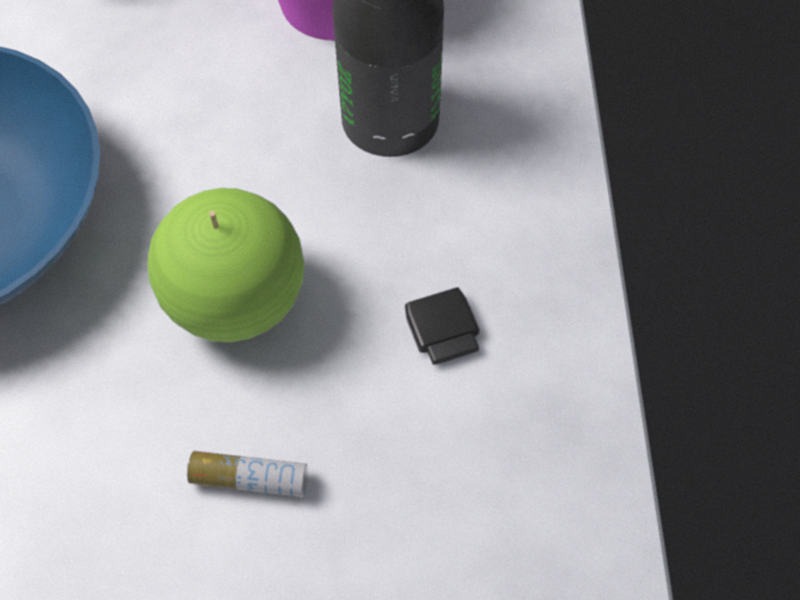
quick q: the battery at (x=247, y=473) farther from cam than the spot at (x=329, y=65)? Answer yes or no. no
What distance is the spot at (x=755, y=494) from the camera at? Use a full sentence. The distance between the lens and the spot at (x=755, y=494) is 1.299 metres.
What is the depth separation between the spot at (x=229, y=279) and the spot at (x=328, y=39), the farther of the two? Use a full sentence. Along the optical axis, the spot at (x=328, y=39) is offset behind the spot at (x=229, y=279) by 0.137 metres.
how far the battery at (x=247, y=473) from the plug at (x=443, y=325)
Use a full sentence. The segment joining the battery at (x=247, y=473) and the plug at (x=443, y=325) has a length of 0.112 metres.
